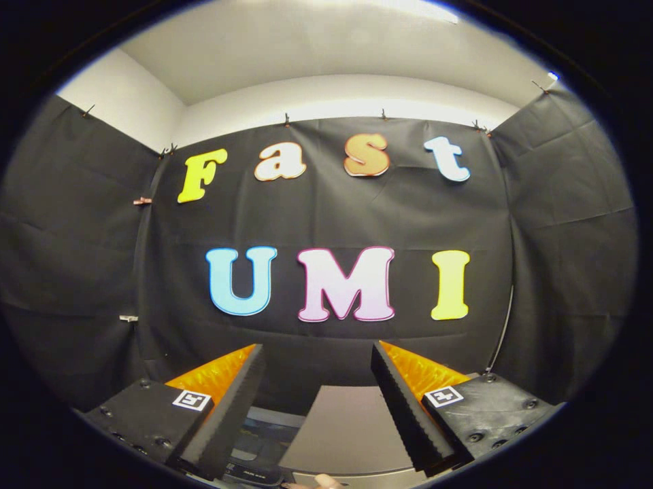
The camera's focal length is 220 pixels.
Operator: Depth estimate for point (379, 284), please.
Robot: 84.2 cm.
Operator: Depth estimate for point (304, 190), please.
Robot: 94.5 cm.
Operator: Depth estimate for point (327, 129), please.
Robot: 100.0 cm.
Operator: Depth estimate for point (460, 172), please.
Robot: 87.4 cm.
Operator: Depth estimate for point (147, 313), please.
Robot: 88.1 cm.
